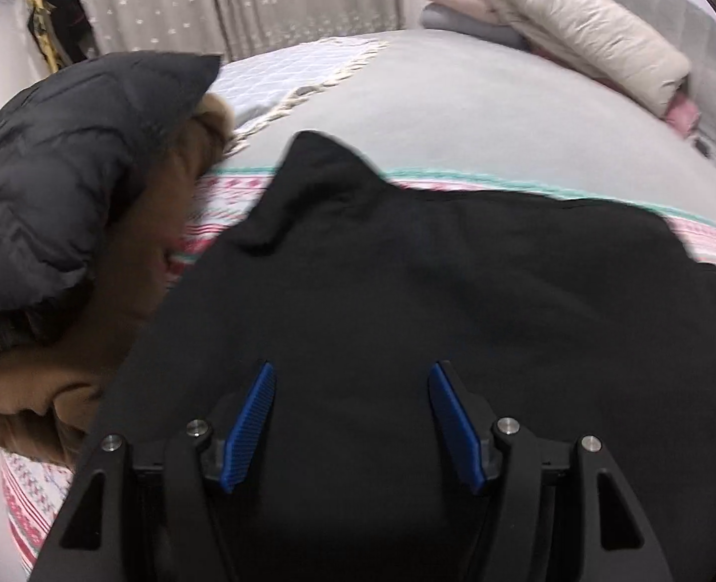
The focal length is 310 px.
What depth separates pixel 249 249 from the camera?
0.608 ft

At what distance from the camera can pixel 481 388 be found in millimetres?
133

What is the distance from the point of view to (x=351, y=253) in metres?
0.18

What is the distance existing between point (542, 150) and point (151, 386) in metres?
0.41

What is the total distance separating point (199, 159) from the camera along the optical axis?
266mm

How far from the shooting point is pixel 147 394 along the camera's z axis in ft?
0.39

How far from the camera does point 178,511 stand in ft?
0.17

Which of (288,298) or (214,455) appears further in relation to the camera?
(288,298)

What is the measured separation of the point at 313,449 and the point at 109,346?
0.366 feet

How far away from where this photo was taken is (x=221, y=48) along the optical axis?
126.9cm

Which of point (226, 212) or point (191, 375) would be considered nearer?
point (191, 375)

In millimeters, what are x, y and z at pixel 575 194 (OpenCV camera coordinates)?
(213, -95, 235)

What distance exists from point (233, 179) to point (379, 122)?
0.19 meters

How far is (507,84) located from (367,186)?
0.51 metres

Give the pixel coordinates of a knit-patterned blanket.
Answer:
(702, 235)

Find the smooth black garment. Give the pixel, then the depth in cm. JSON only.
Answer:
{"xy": [438, 285], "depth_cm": 16.1}

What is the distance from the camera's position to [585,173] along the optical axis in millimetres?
261

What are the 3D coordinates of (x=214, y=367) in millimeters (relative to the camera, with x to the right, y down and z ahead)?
(-68, 36, 132)

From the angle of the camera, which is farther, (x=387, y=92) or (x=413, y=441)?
(x=387, y=92)
